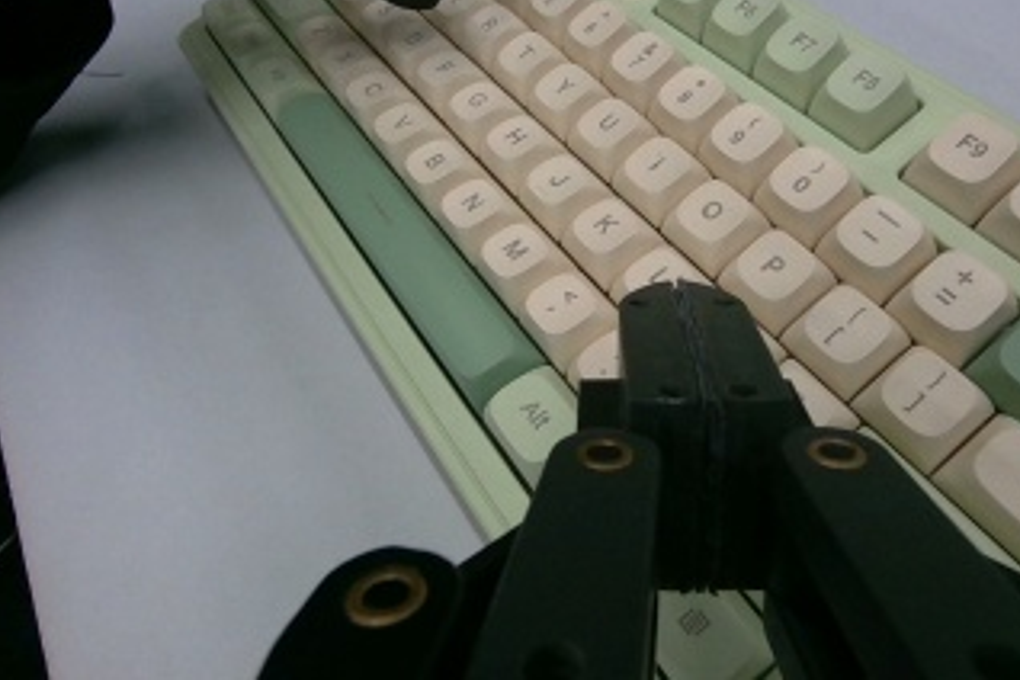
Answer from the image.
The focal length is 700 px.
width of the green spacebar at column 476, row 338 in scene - 1.7 cm
